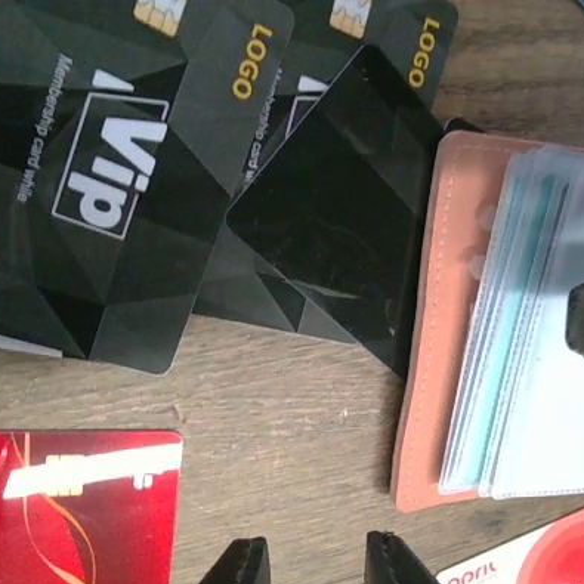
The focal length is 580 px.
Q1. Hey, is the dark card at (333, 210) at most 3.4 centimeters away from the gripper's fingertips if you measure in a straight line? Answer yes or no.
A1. No.

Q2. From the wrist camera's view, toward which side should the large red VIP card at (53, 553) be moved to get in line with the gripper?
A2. Right.

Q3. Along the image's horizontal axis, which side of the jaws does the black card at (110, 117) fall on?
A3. Left.

